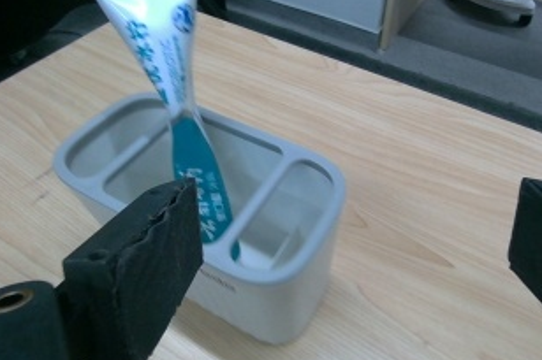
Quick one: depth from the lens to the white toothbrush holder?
Approximately 6.5 inches.
